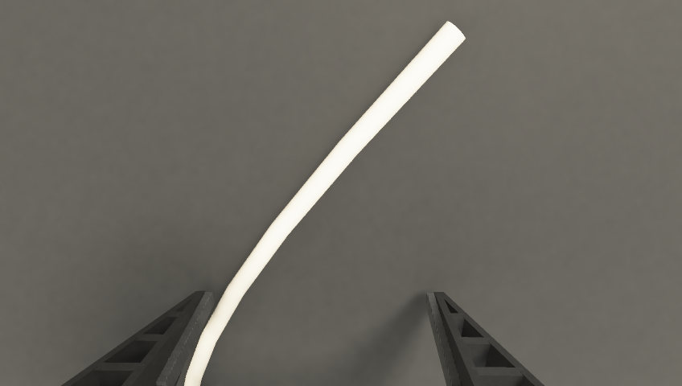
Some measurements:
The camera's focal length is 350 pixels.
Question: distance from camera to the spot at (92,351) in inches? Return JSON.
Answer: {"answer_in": 4.4}

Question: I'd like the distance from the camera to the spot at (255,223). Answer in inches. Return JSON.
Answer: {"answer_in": 3.6}

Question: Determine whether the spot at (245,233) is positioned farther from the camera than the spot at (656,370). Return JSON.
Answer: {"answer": false}

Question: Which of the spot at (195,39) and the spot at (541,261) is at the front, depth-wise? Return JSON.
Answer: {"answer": "spot at (195,39)"}

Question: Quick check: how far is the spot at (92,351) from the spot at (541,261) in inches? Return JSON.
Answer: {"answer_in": 5.5}

